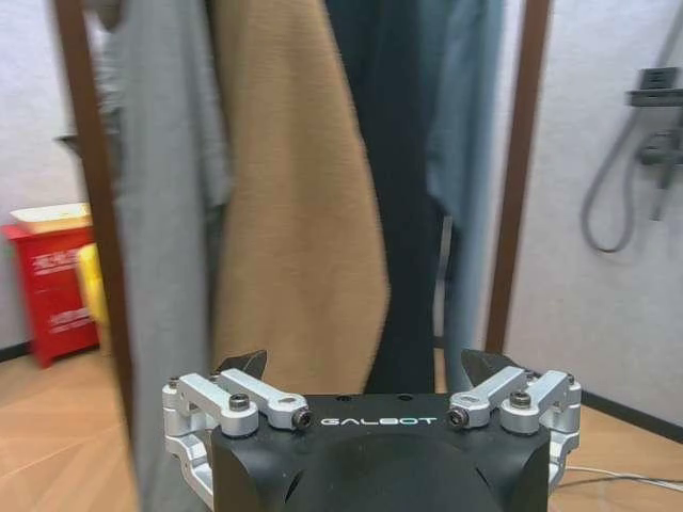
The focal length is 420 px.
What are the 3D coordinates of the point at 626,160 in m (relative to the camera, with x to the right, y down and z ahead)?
(0.918, -0.328, 1.349)

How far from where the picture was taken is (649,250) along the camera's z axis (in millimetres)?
1366

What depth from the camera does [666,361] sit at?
1.401 m

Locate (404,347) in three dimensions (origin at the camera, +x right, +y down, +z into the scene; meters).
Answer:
(0.064, 0.089, 0.439)

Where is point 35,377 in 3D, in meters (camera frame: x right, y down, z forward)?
(-1.103, 0.414, 1.489)

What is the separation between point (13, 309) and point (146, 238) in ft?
5.353

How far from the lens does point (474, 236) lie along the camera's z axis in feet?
1.700

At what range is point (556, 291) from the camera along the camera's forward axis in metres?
1.592

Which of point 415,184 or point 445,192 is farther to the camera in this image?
point 445,192

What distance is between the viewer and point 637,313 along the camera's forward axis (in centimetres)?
142.6

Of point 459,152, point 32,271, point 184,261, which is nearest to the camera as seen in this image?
point 184,261

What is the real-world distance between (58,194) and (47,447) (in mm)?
911

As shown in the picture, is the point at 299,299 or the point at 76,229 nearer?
the point at 299,299

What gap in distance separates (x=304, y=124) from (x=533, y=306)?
5.183ft

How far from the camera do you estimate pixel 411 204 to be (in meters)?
0.417

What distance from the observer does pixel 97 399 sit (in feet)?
4.463

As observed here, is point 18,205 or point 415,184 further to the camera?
point 18,205

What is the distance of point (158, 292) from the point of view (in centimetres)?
30.9

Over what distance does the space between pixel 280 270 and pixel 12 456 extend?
127.7cm

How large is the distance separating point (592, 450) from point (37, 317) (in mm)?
1947

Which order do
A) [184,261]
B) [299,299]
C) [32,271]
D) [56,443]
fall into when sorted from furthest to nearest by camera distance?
[32,271], [56,443], [299,299], [184,261]

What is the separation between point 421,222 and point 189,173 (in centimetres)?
22.6

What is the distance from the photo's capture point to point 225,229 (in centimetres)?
33.8
